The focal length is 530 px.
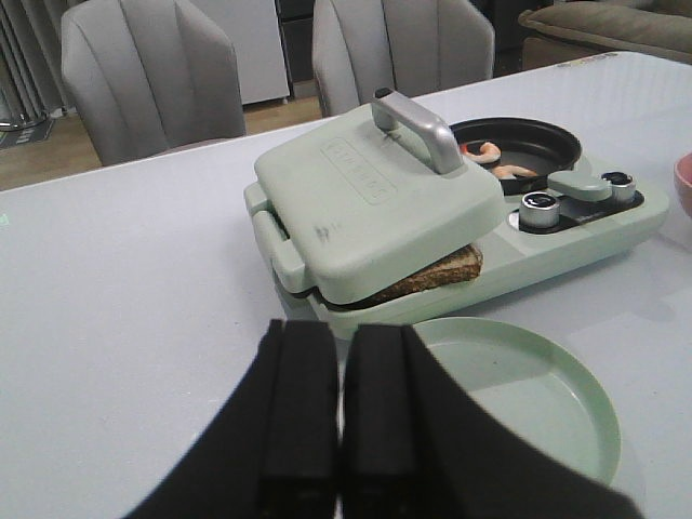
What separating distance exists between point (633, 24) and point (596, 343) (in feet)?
4.711

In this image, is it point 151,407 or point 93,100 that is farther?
point 93,100

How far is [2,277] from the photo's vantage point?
61.3cm

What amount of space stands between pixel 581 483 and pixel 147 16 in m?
1.778

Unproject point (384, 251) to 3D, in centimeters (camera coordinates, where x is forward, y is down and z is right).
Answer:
(39.3, 1.2, 2.8)

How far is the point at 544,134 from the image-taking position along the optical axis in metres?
0.613

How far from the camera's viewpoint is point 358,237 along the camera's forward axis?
0.407 metres

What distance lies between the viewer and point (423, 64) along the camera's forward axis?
1.425 meters

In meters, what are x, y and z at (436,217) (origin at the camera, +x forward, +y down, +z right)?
(0.398, -0.013, 0.067)

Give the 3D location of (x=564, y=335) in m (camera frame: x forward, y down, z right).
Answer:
(0.439, 0.082, 0.179)

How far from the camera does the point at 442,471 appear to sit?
0.218 feet

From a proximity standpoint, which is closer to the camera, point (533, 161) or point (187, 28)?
point (533, 161)

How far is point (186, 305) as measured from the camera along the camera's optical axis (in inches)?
20.80

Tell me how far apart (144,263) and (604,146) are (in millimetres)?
612

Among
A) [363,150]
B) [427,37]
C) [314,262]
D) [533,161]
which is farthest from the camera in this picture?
[427,37]

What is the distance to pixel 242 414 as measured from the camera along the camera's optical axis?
8.0cm

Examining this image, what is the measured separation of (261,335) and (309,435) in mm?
407

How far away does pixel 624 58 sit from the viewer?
1040 millimetres

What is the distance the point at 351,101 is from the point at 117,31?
746 mm

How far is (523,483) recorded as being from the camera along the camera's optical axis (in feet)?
0.207

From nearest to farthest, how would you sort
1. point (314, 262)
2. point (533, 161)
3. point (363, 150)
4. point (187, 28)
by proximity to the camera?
point (314, 262) < point (363, 150) < point (533, 161) < point (187, 28)

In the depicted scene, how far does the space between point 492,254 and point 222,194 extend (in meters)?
0.415
